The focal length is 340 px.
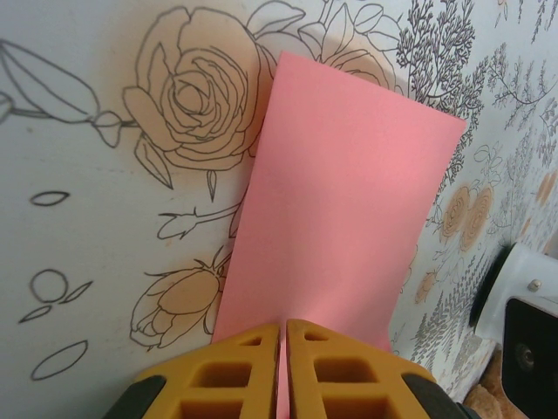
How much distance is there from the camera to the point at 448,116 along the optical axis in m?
0.102

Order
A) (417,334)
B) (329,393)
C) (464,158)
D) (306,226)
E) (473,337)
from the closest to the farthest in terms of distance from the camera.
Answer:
(329,393)
(306,226)
(464,158)
(417,334)
(473,337)

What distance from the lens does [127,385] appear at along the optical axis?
6.6cm

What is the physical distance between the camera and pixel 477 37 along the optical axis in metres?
0.119

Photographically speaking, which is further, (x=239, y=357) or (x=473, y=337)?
(x=473, y=337)

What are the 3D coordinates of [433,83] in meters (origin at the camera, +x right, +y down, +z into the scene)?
(0.050, -0.040, 0.108)

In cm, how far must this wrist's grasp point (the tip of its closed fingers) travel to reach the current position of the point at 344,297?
2.4

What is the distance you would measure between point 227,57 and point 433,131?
69 mm

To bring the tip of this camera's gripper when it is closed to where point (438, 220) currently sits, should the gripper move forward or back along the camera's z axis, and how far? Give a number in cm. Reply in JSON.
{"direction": "forward", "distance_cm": 5.9}

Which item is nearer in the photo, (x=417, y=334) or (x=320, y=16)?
(x=320, y=16)

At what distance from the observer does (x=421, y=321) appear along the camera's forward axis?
18.8cm

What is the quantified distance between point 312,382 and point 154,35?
6.2cm

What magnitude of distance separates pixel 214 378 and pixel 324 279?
0.038 metres

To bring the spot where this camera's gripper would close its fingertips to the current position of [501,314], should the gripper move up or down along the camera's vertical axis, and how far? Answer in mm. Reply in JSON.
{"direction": "down", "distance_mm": 44}

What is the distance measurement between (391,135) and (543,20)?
138 mm

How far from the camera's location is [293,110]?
0.217 feet

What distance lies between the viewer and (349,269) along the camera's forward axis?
0.329 ft

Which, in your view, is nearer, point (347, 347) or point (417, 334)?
point (347, 347)

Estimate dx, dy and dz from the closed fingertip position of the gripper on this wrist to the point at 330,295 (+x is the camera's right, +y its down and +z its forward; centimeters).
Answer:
(1.4, -1.0, 0.5)

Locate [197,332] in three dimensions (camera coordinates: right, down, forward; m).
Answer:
(-0.017, 0.026, 0.074)

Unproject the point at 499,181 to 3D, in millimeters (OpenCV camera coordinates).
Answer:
(132, -17, 201)

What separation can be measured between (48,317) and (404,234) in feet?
0.330

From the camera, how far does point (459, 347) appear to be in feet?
0.956

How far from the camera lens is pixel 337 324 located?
0.108m

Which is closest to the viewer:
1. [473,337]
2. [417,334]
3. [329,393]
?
[329,393]

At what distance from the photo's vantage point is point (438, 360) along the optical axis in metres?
0.253

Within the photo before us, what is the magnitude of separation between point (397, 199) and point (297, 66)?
5.5 centimetres
